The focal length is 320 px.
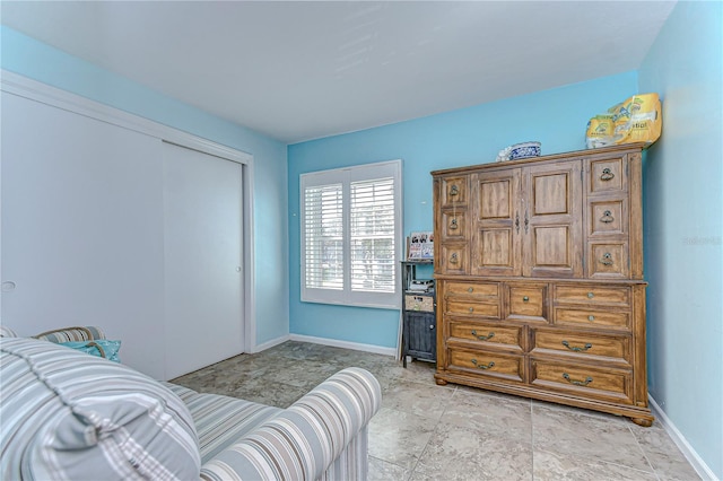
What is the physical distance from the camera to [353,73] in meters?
2.59

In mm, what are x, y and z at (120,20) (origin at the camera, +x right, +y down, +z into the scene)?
(-1467, -1337, 1965)

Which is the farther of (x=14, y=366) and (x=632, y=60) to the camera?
(x=632, y=60)

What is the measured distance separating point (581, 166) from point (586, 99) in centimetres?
87

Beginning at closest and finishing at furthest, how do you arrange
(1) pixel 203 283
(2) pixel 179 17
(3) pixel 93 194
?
(2) pixel 179 17, (3) pixel 93 194, (1) pixel 203 283

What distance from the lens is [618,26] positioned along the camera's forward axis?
6.80 feet

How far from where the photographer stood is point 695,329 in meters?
1.75

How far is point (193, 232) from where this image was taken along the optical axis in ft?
10.5

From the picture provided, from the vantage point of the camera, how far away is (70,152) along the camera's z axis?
2.28 metres

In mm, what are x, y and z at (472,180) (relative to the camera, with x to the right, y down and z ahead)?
(928, -504, 2693)

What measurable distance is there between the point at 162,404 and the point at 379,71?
2.59m

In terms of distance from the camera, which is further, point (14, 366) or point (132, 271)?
point (132, 271)

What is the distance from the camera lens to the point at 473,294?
2660mm

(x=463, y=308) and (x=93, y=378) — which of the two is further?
(x=463, y=308)

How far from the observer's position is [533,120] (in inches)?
116

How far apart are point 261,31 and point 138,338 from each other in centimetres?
253

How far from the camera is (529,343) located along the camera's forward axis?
8.04ft

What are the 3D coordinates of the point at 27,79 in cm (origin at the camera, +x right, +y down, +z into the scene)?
(-215, -104, 208)

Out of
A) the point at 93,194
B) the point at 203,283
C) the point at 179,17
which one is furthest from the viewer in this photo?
the point at 203,283

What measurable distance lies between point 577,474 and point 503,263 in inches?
53.9

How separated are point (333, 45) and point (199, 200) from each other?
2.01m

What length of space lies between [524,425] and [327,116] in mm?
3191

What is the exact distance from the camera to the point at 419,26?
2.04 meters
